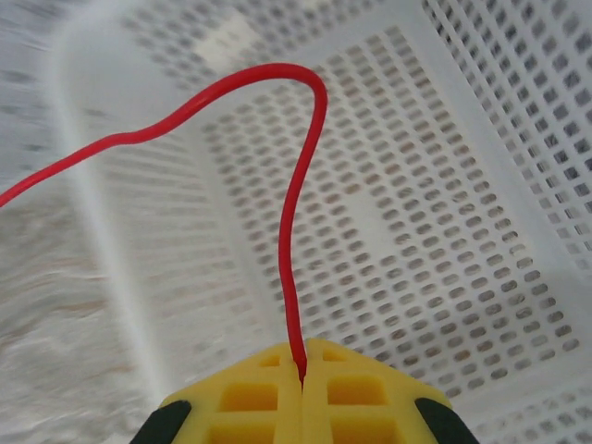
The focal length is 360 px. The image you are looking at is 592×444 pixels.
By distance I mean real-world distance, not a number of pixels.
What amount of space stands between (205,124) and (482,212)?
216 mm

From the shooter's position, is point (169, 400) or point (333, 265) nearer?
point (169, 400)

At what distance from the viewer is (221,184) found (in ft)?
0.918

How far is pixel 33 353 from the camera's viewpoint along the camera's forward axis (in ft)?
0.994

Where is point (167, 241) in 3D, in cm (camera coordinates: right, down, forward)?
(-7.6, 1.1, 21.1)

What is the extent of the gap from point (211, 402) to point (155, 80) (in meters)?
0.235

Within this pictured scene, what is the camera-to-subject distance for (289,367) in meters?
0.076

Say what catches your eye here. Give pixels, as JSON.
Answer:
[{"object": "red cable", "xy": [286, 240]}]

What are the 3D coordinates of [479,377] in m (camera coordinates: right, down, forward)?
(0.120, 0.102, 0.235)

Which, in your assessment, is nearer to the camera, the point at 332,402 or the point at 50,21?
the point at 332,402

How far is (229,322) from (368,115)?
0.576 ft

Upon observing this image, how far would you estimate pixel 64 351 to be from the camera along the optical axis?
0.977 ft

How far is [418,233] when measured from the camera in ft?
0.823

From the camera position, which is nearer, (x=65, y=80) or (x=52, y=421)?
(x=65, y=80)

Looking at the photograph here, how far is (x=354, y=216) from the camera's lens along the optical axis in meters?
0.260

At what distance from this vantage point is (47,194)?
318 mm

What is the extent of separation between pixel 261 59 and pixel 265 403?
25.2 cm

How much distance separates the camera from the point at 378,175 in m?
0.260
